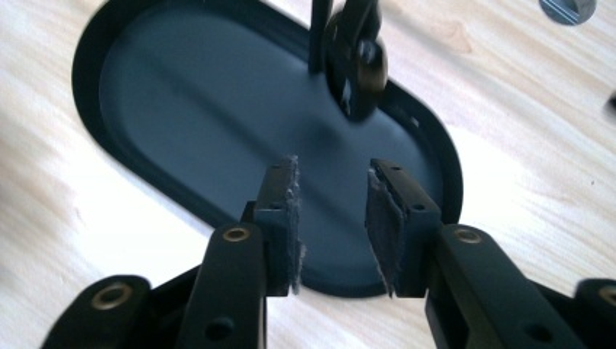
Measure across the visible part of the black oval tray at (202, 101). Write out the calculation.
Physical size ~ 14.2 cm
Edge pixels: (209, 221), (307, 68)
Size in pixels = sqrt((307 - 209)**2 + (221 - 68)**2) = 182 px
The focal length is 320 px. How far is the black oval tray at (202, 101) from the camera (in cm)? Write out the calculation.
Depth = focal length * physical size / size in pixels = 320 * 14.2 / 182 = 25.0 cm
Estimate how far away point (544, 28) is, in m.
0.27
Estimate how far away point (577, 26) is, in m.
0.27
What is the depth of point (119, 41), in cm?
24.9
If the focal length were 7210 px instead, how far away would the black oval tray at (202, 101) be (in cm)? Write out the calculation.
Depth = focal length * physical size / size in pixels = 7210 * 14.2 / 182 = 562.5 cm
